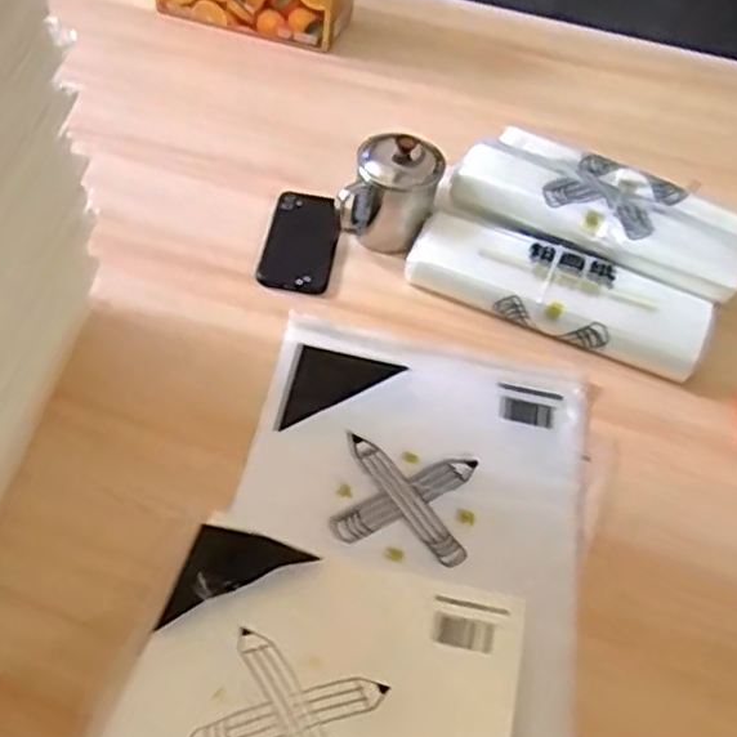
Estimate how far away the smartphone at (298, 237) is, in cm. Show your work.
Opposite edges: (310, 194), (289, 291)
Actual size across the view ≈ 10.9 cm
Size in pixels = √((310 − 289)² + (291 − 194)²) = 99 px
Focal length ≈ 750 px
Distance = focal length × actual size ÷ size in pixels = 750 × 10.9 ÷ 99 = 82.6 cm
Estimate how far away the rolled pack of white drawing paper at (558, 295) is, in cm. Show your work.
Opposite edges: (415, 240), (705, 346)
Actual size across the view ≈ 31.2 cm
Size in pixels = √((705 − 415)² + (346 − 240)²) = 309 px
Distance = focal length × actual size ÷ size in pixels = 750 × 31.2 ÷ 309 = 75.7 cm
